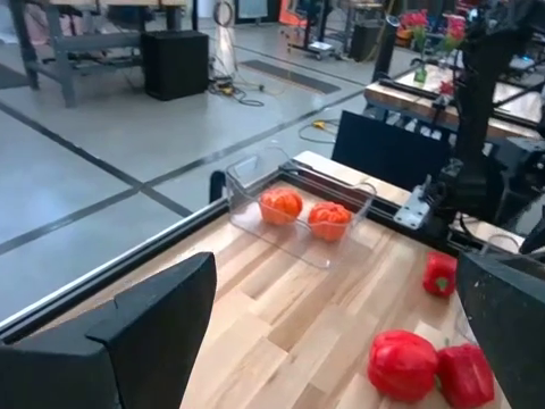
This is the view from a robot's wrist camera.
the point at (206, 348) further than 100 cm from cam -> no
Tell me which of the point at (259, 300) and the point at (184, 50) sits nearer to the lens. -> It looks like the point at (259, 300) is nearer.
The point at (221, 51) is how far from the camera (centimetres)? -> That's 447 cm.
